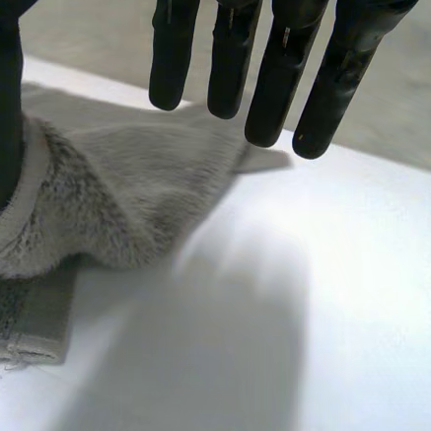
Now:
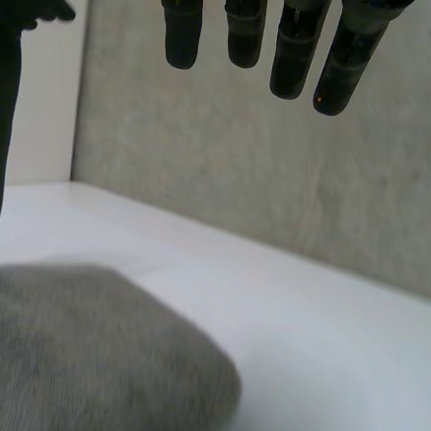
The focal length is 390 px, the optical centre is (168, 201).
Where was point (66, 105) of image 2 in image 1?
out of view
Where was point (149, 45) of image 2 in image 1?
out of view
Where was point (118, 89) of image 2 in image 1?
out of view
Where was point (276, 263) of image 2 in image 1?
[111, 89]
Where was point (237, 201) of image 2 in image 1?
[75, 31]
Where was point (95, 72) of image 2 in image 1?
out of view
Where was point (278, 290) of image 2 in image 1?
[105, 105]
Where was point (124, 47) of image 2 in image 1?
out of view
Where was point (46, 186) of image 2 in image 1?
out of view
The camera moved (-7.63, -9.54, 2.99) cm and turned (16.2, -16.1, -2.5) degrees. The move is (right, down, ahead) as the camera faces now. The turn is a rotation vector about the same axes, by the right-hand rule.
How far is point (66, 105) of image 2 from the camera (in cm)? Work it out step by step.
Match in image 1: out of view, so can't triangulate
Estimated depth ≈ 89.2 cm
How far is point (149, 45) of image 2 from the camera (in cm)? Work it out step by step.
Match in image 1: out of view, so can't triangulate
Estimated depth ≈ 79.3 cm
